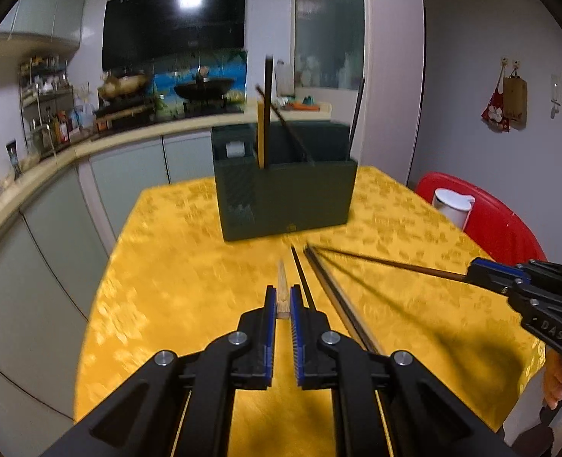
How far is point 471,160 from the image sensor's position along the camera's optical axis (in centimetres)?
144.7

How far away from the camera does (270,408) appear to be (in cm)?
15.8

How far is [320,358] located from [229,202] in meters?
0.268

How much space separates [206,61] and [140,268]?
1.394m

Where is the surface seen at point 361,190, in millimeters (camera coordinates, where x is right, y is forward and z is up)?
(187, 522, 90)

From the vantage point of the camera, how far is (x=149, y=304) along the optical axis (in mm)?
244

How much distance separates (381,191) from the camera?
20.59 inches

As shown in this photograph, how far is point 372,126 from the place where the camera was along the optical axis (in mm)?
810

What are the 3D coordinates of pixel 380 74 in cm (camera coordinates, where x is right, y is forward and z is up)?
(37.9, 69.0, 59.0)

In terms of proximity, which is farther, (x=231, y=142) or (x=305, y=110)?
(x=305, y=110)

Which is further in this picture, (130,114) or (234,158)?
(130,114)

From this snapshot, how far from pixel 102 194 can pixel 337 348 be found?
1163 mm

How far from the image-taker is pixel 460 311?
23.2 centimetres

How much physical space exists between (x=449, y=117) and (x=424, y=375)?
2335 millimetres

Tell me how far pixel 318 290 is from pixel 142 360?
0.219 meters

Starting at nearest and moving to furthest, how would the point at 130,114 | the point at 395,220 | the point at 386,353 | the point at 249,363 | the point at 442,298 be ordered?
the point at 249,363
the point at 386,353
the point at 442,298
the point at 395,220
the point at 130,114

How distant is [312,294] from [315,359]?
0.667ft

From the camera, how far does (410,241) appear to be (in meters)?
0.361

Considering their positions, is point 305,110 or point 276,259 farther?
point 305,110

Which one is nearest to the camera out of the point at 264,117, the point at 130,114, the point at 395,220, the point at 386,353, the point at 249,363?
the point at 249,363

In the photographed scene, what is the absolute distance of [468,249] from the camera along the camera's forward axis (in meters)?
0.341

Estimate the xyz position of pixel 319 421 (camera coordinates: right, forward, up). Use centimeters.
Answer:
(3.3, 14.7, -16.2)

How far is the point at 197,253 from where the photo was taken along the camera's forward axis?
329 mm
